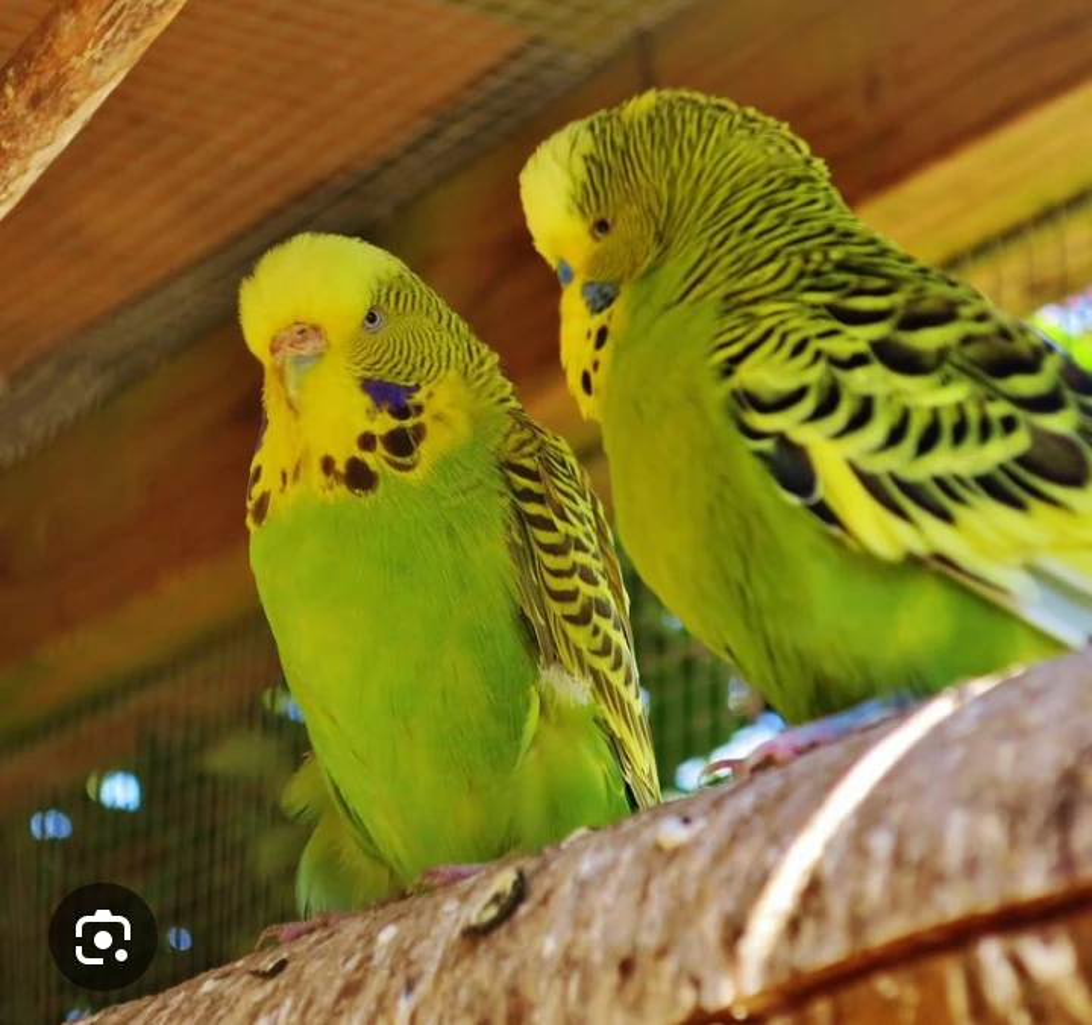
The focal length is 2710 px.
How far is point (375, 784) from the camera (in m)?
0.459
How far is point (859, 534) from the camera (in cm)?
39.7
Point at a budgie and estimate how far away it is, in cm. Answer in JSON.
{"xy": [428, 586], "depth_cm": 45.7}
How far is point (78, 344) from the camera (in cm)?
60.4
